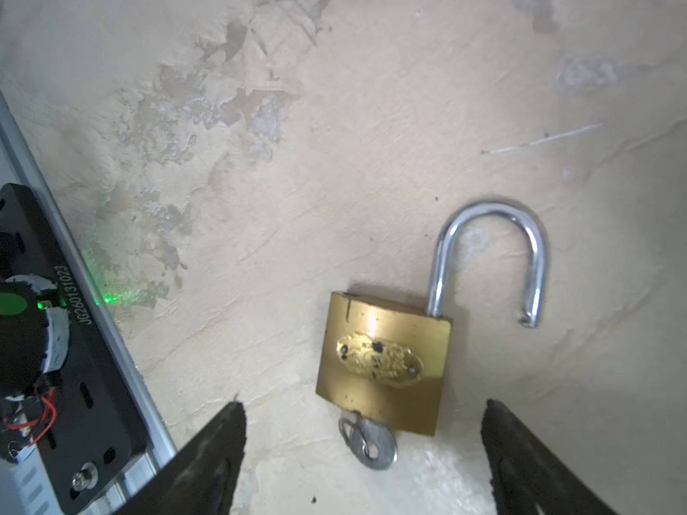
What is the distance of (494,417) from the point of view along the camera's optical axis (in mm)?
85

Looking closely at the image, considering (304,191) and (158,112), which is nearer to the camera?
(304,191)

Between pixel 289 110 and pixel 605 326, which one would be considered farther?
pixel 289 110

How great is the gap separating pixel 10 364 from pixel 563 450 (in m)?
0.259

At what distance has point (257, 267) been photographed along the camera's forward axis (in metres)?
0.150

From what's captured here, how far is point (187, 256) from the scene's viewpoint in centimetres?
16.8

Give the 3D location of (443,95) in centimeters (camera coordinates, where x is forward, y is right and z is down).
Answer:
(11.8, 4.1, -6.2)

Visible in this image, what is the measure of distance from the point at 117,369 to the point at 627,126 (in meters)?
0.265

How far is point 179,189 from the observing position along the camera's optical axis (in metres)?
0.172

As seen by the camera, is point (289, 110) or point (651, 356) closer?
point (651, 356)

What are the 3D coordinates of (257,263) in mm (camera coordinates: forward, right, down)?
(150, -41, 3)

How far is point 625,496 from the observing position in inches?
3.62

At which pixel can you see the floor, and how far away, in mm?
(358,107), 132 mm

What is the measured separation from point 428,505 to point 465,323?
0.069 m

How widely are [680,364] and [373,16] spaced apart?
168 millimetres

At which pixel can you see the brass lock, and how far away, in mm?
(383,363), 108 mm

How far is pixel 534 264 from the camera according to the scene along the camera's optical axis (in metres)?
0.104

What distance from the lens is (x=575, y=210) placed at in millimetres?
99

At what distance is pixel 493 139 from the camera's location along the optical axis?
11.0 cm
